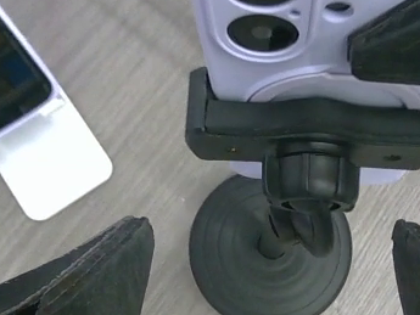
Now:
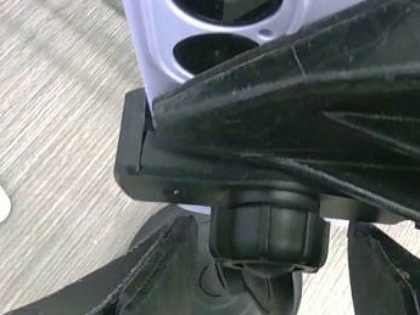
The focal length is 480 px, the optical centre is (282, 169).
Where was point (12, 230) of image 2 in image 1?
[114, 188]
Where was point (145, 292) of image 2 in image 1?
on the gripper
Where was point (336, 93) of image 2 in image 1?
moved
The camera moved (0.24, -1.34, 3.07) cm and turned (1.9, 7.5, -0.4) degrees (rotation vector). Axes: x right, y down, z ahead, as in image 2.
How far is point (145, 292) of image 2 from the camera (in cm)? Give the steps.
Same point in image 1: it moves with the camera, so can't triangulate
Depth by eye: about 9.0 cm
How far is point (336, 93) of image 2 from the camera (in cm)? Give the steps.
Same point in image 1: it moved, so can't triangulate
Depth by eye: about 6.9 cm
